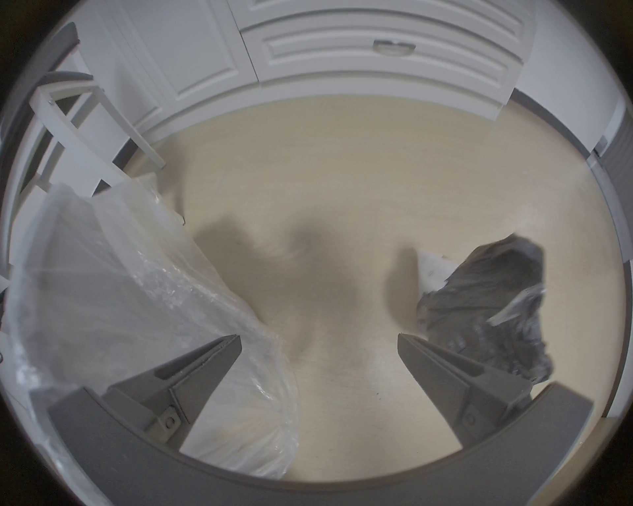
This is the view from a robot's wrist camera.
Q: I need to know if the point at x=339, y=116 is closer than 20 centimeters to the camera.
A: no
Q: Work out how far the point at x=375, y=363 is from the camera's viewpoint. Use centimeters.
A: 18.7 centimeters
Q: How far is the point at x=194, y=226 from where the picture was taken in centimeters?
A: 30.5 centimeters
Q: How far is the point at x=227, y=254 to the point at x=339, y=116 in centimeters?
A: 42.1 centimeters
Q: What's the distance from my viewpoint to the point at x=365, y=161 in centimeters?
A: 29.5 centimeters
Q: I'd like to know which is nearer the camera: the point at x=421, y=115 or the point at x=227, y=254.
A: the point at x=227, y=254
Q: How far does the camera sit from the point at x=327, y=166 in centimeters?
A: 30.3 centimeters
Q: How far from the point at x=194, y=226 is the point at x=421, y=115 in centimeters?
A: 62.2 centimeters
